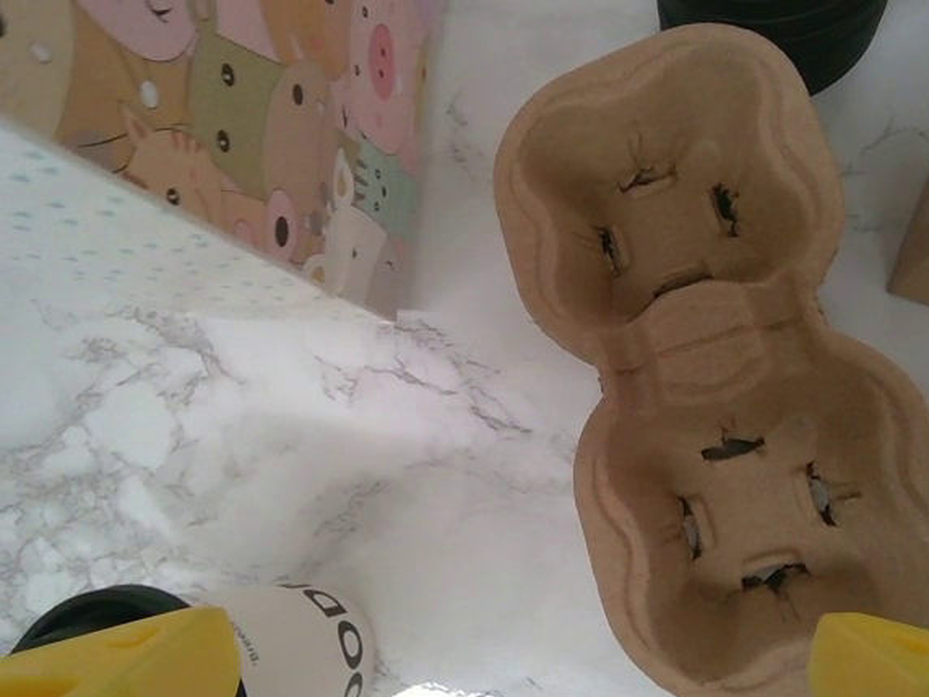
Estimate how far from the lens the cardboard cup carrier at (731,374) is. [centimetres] about 19.1 centimeters
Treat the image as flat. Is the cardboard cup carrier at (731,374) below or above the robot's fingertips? above
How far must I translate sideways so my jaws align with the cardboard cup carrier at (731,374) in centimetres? right: 6.2 centimeters
